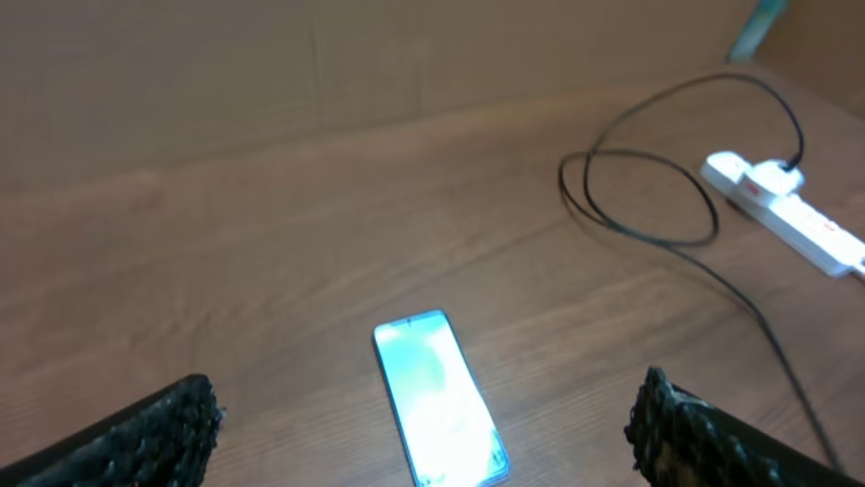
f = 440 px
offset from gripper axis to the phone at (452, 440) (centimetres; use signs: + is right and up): [1.5, -23.0]
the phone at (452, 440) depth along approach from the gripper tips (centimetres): 18.1
